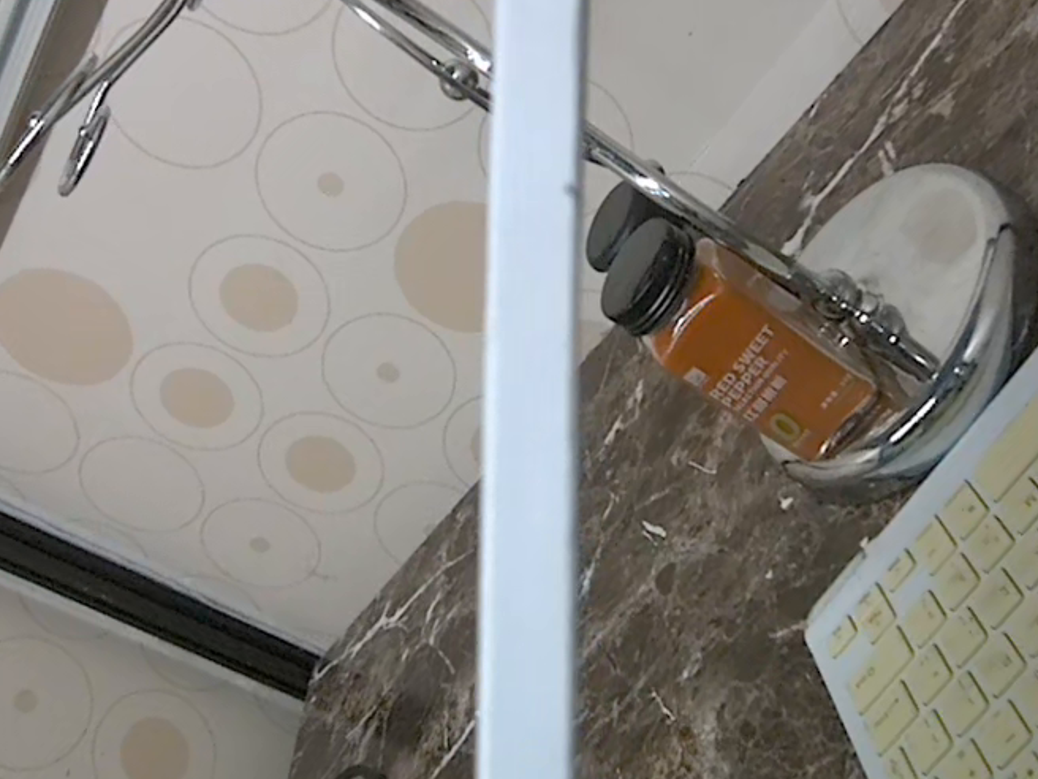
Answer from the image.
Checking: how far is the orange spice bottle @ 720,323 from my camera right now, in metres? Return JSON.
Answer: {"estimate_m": 0.397}
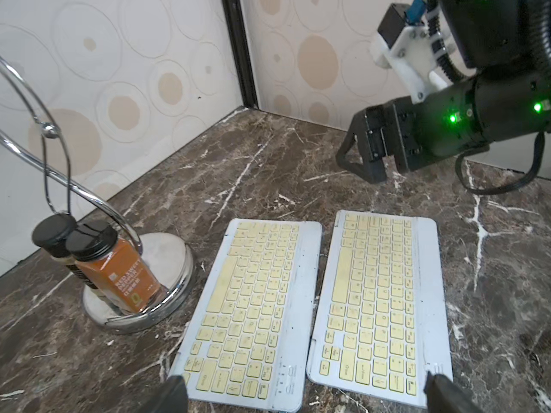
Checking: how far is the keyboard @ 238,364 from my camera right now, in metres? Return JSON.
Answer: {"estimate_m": 0.320}
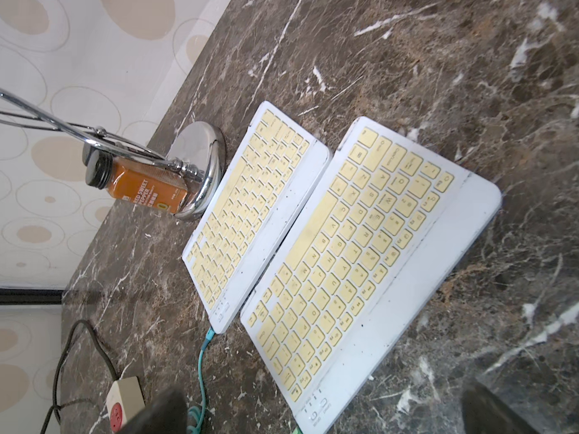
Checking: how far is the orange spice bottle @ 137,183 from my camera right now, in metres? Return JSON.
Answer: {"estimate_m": 0.353}
